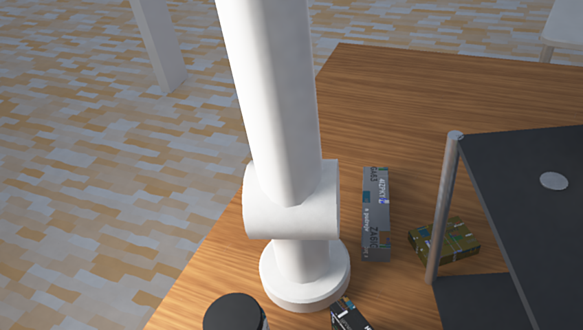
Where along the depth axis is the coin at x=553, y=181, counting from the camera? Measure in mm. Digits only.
428
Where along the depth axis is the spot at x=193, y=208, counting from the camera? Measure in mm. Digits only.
1720
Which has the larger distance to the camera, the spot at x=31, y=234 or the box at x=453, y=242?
spot at x=31, y=234
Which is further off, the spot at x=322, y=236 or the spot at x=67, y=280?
spot at x=67, y=280
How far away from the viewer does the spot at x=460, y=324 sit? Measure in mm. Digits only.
620
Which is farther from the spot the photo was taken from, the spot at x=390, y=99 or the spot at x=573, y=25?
spot at x=573, y=25
